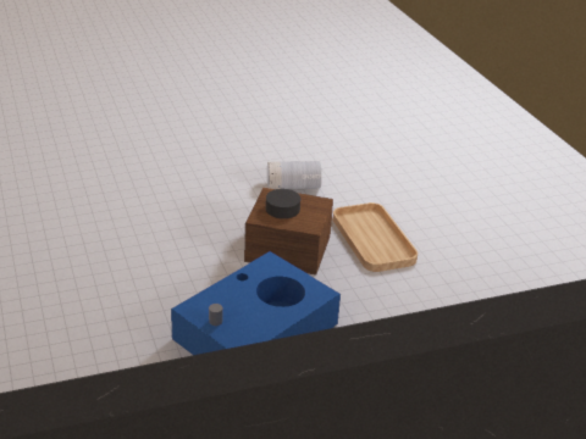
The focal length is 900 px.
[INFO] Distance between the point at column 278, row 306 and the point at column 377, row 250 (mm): 148 mm
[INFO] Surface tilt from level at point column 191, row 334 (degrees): 90 degrees
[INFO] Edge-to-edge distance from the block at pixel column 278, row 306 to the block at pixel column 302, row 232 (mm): 24 mm
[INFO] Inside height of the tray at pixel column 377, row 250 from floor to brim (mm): 8 mm
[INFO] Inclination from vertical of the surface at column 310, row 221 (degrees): 90 degrees
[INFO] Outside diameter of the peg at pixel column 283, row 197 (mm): 36 mm
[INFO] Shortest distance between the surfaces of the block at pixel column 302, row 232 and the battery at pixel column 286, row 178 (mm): 62 mm
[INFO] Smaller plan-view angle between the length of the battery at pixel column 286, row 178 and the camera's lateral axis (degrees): 7 degrees
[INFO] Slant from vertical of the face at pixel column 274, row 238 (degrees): 0 degrees
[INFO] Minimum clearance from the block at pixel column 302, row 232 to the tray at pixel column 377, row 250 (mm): 14 mm
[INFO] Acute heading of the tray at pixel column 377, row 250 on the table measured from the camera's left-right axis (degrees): 71 degrees
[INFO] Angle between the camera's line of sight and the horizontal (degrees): 34 degrees
